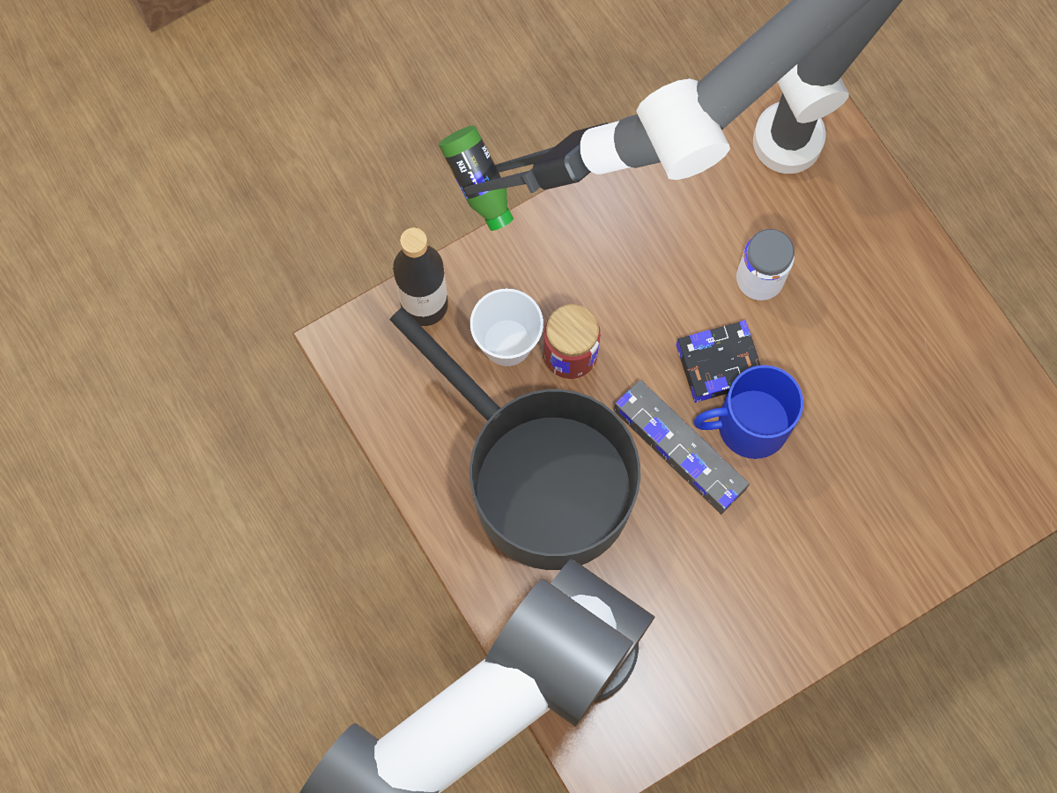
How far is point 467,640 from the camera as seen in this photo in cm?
290.3

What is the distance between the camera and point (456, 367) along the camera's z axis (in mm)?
2080

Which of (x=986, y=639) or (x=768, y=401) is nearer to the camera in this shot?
(x=768, y=401)

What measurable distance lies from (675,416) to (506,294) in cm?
25.4

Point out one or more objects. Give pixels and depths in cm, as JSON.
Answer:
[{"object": "box", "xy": [681, 447], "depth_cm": 214.7}, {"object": "jar", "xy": [765, 264], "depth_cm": 213.5}]

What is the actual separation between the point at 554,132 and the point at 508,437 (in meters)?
1.089

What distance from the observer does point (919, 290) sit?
2240 mm

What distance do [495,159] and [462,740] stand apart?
1582 millimetres

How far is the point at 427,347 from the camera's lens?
2.077 m

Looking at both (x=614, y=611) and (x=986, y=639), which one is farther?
(x=986, y=639)

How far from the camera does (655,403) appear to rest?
7.091ft

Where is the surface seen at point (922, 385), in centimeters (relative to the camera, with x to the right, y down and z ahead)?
(49.3, -1.4, 220.7)

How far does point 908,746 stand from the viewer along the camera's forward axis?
9.383ft

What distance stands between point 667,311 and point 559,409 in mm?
199

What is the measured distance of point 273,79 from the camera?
10.379ft

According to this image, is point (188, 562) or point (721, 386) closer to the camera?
point (721, 386)

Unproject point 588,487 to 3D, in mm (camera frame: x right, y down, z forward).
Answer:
(74, 112, 2167)

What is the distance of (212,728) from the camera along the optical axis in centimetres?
286.4
